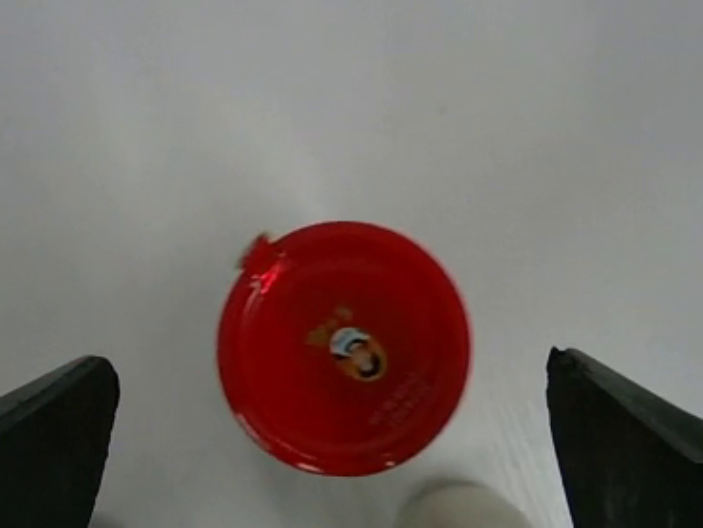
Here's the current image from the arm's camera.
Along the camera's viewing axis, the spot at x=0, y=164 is 33.6 centimeters out.
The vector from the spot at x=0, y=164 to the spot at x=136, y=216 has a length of 6.6 centimeters.
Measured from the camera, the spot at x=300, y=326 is 18.9 centimeters away.
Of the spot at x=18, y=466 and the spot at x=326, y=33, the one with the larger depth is the spot at x=326, y=33.
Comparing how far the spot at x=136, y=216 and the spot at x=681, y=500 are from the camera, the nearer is the spot at x=681, y=500.
